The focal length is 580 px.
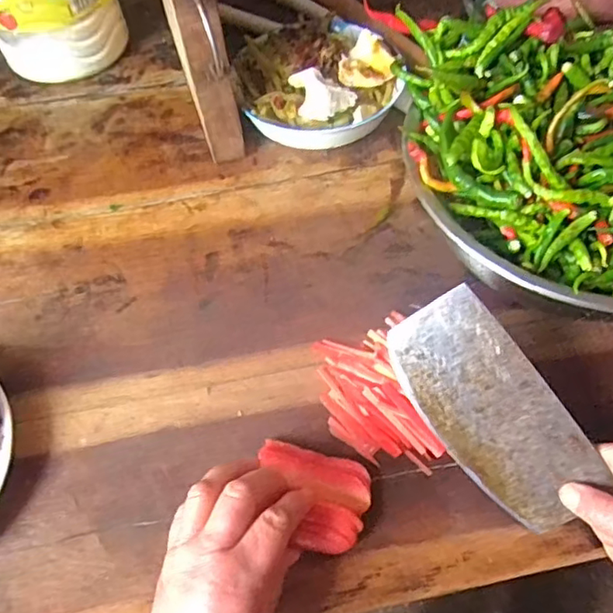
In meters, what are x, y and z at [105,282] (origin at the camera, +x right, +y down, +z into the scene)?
(-0.181, -0.021, 0.521)

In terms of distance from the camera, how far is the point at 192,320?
49.5cm

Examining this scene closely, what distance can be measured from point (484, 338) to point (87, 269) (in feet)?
1.176

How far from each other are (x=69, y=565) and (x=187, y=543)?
0.388ft

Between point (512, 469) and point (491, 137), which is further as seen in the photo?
point (491, 137)

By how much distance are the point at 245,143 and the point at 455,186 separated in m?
0.259

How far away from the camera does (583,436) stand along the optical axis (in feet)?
1.214

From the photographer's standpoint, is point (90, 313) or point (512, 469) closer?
point (512, 469)

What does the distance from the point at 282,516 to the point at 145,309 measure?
23.8 cm

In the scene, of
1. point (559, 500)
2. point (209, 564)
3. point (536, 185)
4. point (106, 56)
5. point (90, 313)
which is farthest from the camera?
point (106, 56)

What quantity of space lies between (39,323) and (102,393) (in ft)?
0.306

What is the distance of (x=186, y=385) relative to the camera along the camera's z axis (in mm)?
466

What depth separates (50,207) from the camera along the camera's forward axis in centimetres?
57.6

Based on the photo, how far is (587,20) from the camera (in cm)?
52.3

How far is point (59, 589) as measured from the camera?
0.390m

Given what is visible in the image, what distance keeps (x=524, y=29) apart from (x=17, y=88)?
569 millimetres

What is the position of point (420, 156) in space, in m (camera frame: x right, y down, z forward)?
(0.087, -0.114, 0.436)

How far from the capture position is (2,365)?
469 mm

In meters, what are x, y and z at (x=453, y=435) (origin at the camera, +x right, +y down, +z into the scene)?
(0.101, 0.088, 0.394)

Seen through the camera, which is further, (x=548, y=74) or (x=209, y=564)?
(x=548, y=74)

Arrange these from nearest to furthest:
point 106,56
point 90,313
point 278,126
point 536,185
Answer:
1. point 536,185
2. point 90,313
3. point 278,126
4. point 106,56

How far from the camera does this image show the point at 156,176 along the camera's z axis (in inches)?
23.43

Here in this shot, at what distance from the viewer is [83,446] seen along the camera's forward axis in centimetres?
44.4
